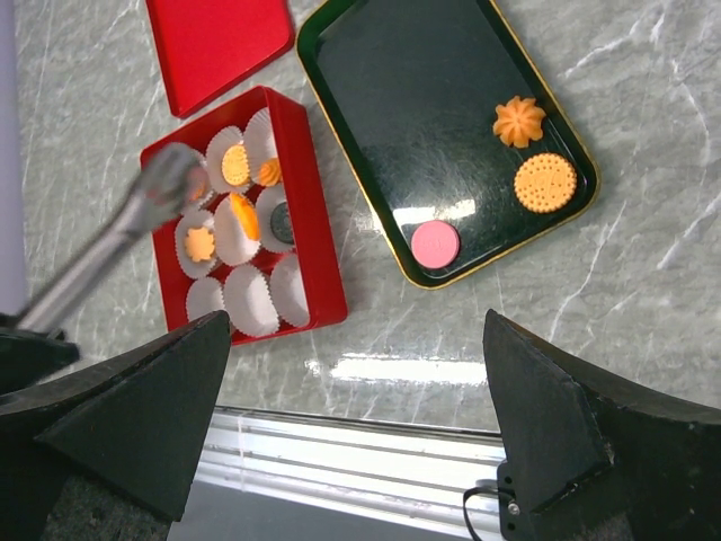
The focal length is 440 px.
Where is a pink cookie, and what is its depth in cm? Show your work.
Location: (434, 242)
Endpoints: (411, 244), (459, 244)
Size in pixels = 459 − 411 = 48 px
Real size ≈ 4.5 cm
Depth = focal length × real size ÷ size in pixels = 440 × 4.5 ÷ 48 = 41.2 cm
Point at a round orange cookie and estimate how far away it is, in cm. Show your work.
Location: (544, 185)
Endpoints: (515, 183), (576, 183)
Size in pixels = 576 − 515 = 61 px
Real size ≈ 4.7 cm
Depth = focal length × real size ÷ size in pixels = 440 × 4.7 ÷ 61 = 33.9 cm
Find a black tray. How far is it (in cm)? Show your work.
Location: (409, 76)
Endpoints: (349, 161), (535, 68)
Size in pixels = √((535 − 349)² + (161 − 68)²) = 208 px
Real size ≈ 18.6 cm
Depth = focal length × real size ÷ size in pixels = 440 × 18.6 ÷ 208 = 39.3 cm
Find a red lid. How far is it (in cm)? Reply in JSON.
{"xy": [211, 44], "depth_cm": 55.0}
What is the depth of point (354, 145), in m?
0.451
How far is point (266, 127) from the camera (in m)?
0.481
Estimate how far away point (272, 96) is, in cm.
43.4
